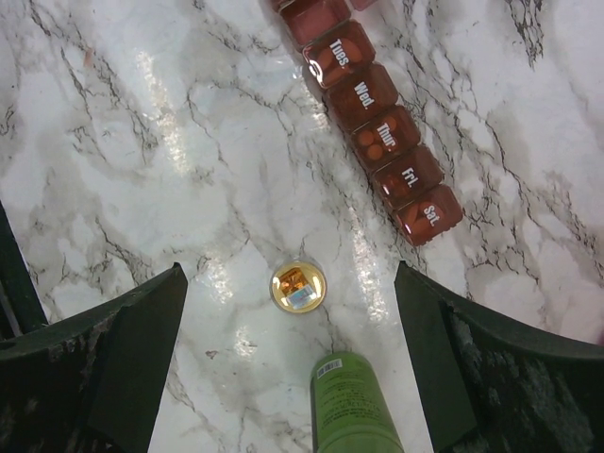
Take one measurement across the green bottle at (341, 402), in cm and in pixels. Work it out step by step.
Actual size ≈ 4.6 cm
Endpoints: (311, 402), (385, 402)
Size in the image = 385 - 311 = 74 px
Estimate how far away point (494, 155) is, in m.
0.254
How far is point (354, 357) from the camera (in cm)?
26.6
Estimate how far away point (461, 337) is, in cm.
8.8
